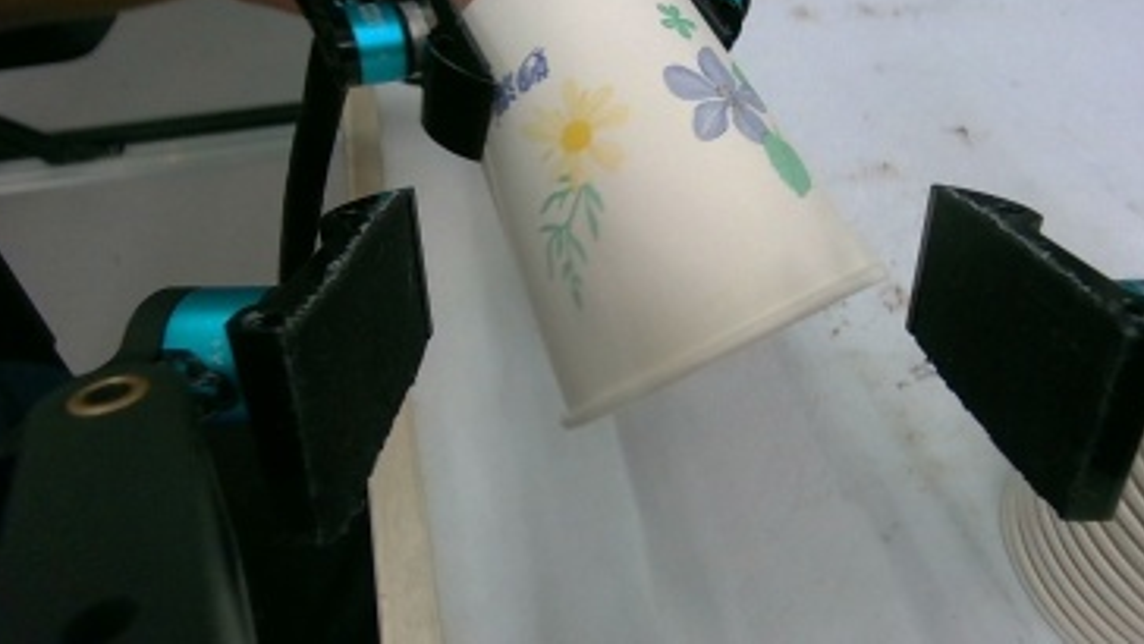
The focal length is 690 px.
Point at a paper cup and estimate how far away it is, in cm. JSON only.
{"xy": [683, 243], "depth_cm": 10.8}
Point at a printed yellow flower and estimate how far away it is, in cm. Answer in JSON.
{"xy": [567, 130], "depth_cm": 11.7}
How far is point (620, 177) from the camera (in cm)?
11.2
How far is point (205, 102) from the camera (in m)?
1.516
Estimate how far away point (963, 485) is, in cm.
19.8
